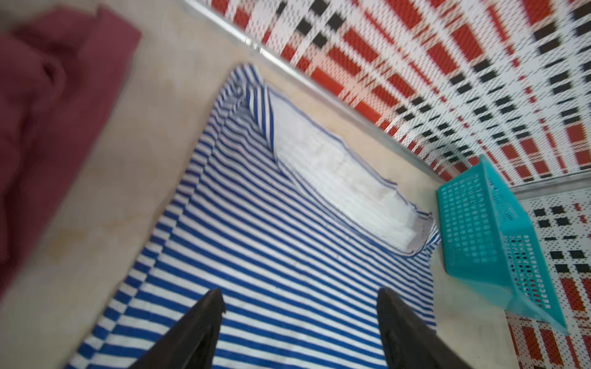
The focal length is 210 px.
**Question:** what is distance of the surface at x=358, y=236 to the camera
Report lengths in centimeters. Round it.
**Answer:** 29 cm

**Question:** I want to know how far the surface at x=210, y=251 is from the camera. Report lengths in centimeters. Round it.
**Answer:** 18 cm

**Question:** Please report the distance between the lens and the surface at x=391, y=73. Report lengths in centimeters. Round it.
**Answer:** 36 cm

